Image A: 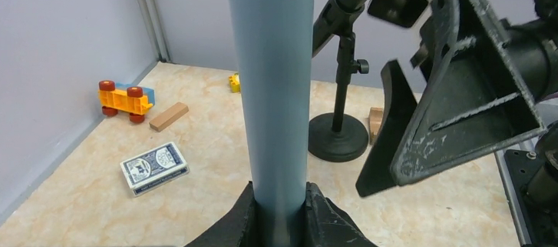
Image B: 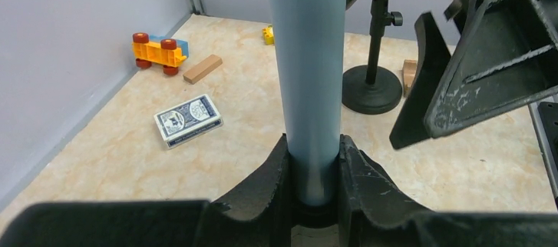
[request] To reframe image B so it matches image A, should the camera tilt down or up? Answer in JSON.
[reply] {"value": "up"}
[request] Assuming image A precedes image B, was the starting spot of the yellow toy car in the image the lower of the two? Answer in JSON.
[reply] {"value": "yes"}
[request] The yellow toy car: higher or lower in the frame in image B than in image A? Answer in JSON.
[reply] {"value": "higher"}
